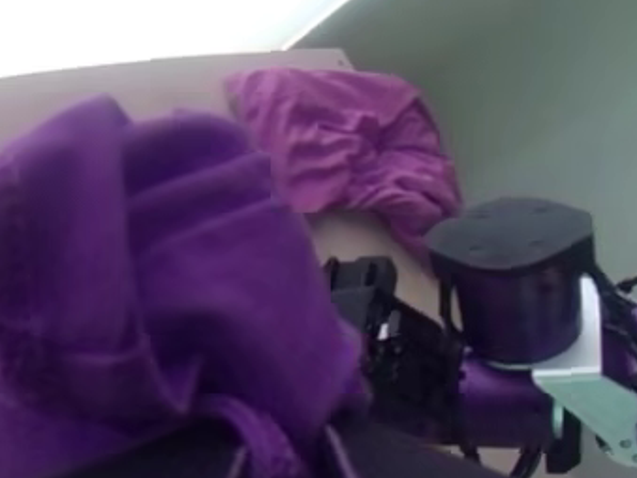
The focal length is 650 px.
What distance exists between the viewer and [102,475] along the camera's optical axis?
0.217ft

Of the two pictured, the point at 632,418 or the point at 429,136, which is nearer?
the point at 632,418

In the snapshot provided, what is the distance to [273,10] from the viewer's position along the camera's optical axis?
3.171 feet

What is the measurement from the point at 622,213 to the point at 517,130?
0.375m

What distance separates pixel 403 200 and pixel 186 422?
0.520 meters

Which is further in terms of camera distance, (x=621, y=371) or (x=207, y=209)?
(x=621, y=371)

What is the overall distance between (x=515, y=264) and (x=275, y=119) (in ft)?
1.024

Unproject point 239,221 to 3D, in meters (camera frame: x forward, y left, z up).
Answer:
(0.101, 0.012, 0.003)

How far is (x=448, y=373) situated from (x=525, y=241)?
7.7 cm

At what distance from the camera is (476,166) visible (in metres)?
1.840

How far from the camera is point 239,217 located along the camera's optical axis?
3.98 inches

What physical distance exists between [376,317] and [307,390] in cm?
20.2

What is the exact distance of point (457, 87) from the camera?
1.818 m

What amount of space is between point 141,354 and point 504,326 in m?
0.214

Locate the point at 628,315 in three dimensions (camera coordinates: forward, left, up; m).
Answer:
(0.265, -0.139, -0.033)

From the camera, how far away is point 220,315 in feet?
0.302

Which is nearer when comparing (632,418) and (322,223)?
(632,418)

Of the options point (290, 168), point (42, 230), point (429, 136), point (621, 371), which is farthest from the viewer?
point (429, 136)

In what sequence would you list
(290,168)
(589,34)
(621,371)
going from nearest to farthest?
1. (621,371)
2. (290,168)
3. (589,34)

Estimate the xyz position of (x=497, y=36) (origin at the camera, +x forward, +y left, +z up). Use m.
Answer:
(1.716, -0.505, 0.567)

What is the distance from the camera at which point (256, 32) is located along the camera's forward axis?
3.309 ft

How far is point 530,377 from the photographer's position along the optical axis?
0.945ft

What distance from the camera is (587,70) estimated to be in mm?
1600
